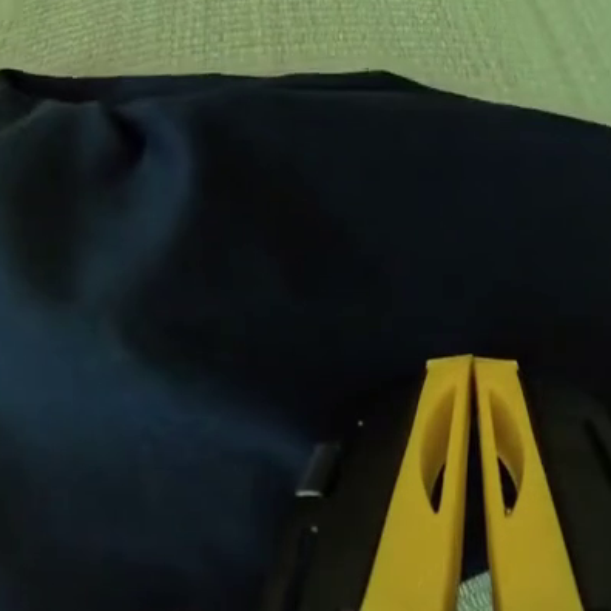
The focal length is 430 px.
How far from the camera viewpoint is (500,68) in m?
0.327

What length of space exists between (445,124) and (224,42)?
0.589 ft

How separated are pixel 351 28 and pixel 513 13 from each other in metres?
0.175

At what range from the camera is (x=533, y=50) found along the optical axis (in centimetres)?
34.0

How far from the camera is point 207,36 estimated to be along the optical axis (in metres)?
0.312

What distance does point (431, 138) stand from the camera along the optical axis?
0.275 m

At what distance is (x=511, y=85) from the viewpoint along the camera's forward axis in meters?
0.323

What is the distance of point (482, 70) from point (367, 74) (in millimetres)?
110

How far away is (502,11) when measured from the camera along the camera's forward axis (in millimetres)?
351

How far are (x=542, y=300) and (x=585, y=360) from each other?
0.172ft

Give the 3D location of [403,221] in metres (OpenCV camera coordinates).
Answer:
(0.056, -0.051, 0.256)

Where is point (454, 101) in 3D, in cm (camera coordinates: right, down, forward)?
(9.7, -15.3, 29.1)

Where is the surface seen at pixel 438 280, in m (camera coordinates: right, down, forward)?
(0.078, -0.016, 0.251)

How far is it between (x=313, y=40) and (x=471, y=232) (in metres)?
0.199

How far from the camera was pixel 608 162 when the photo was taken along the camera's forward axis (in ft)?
0.983

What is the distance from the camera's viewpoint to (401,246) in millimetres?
252

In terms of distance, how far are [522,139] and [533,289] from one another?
12.3 cm

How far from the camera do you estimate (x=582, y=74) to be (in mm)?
340
